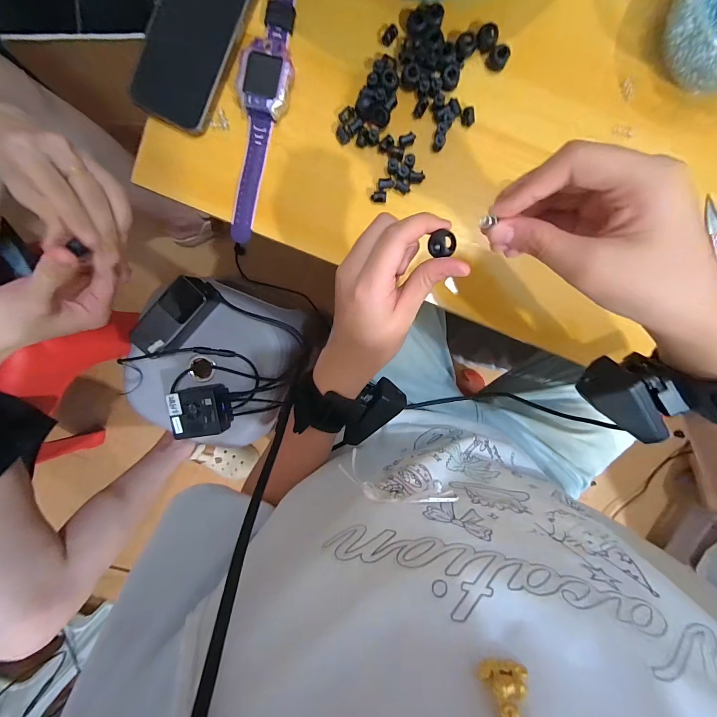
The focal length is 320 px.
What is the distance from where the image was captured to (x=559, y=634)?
12.9cm

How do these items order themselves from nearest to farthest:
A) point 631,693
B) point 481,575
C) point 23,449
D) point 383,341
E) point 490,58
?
point 631,693
point 481,575
point 383,341
point 490,58
point 23,449

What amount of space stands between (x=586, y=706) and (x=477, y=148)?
0.364 metres

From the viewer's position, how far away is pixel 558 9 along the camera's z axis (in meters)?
0.277

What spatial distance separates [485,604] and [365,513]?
0.068 meters

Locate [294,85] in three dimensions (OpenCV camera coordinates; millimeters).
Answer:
(-58, -248, 291)

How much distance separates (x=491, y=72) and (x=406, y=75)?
7.7 centimetres

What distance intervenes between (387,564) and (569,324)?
294 mm

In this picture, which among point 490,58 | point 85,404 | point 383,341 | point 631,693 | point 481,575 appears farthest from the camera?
point 85,404

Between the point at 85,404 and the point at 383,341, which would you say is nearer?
the point at 383,341

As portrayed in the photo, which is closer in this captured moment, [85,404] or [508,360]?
[508,360]

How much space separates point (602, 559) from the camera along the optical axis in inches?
7.12

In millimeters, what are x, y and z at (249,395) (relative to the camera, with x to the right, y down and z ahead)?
(-181, 61, 533)

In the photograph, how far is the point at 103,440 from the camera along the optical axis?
0.869m

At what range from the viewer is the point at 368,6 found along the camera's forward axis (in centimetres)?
28.0

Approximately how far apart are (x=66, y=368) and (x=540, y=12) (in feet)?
2.866

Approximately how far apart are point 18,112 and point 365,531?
444 mm

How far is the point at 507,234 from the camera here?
0.596ft

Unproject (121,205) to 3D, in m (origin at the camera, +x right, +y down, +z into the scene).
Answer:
(-0.201, -0.130, 0.272)

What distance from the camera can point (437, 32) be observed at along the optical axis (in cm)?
27.2

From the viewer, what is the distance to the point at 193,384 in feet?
1.767

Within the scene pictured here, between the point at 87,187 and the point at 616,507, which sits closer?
the point at 87,187

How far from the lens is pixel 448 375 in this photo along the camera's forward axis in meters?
0.422
